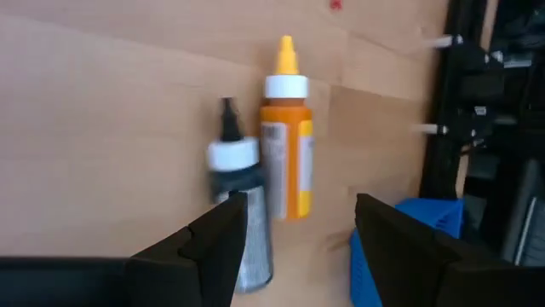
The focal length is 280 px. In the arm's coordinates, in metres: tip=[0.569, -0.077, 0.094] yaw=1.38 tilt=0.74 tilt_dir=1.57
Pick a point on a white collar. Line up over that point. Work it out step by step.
White collar: at (233, 155)
Spot straight below the gripper: (211, 169)
Gap right in the image ≈ 0.011 m
Gap up in the image ≈ 0.008 m
Image right, in the arm's axes = (cos(yaw), sin(yaw)) = (cos(1.38), sin(1.38)) = (0.190, 0.982)
Image up, in the arm's axes = (-sin(yaw), cos(yaw)) = (-0.982, 0.190)
Move = gap right × image right + gap up × image up = 0.011 × (0.190, 0.982) + 0.008 × (-0.982, 0.190) = (-0.006, 0.012) m
Goal = tip + move = (0.569, -0.077) + (-0.006, 0.012) = (0.563, -0.065) m
Distance to move = √((-0.006)² + 0.012²) = 0.013 m
Already lined up (within 0.02 m)? 0.013 < 0.02, so yes
